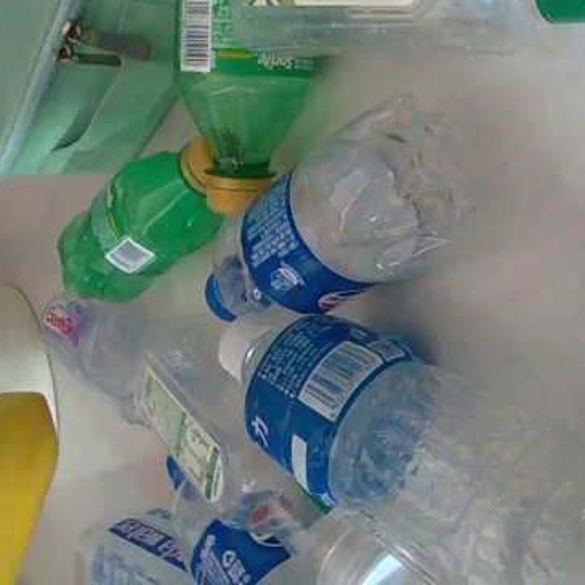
A list sorted from nearest to farthest from the camera puts the long bottle located at <476, 488> before the green bottle located at <148, 217>. Is that order wrong or correct?
correct
Making a collage where they overlap and the real depth order is kept, which of the green bottle located at <148, 217> or the long bottle located at <476, 488> goes in front?
the long bottle
Along the camera's left-right direction, which way would the green bottle located at <148, 217> have to move to get closer to the long bottle located at <476, 488>: right or left?
right
If columns are counted from the image's right edge, is the long bottle located at <476, 488>'s column number minus the green bottle located at <148, 217>'s positive or negative?
negative
